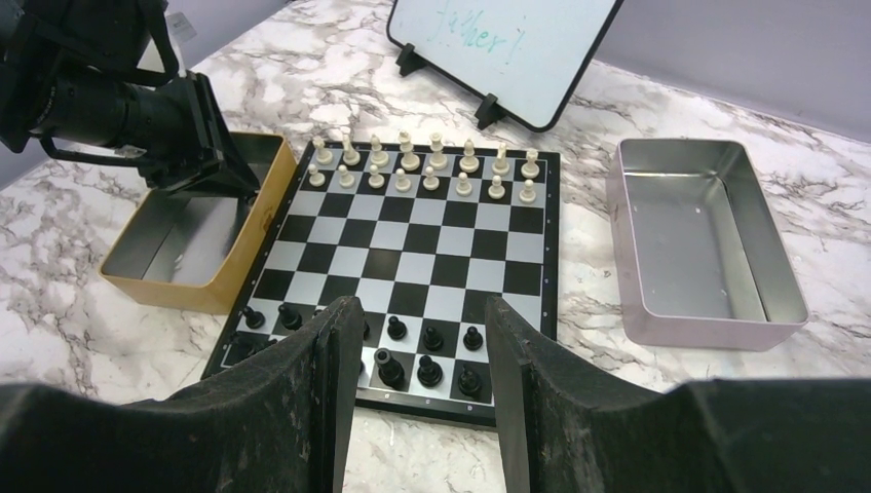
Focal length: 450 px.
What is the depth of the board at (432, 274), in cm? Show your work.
Actual span ≈ 27.6 cm
Opposite edges: (263, 246), (556, 296)
Span in the image = √((556 − 263)² + (296 − 246)²) = 297 px
Distance from the camera = focal length × actual span ÷ span in the image = 450 × 27.6 ÷ 297 = 41.8 cm
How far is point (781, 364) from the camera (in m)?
0.343
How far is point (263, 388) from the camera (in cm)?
7.4
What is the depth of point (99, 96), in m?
0.310
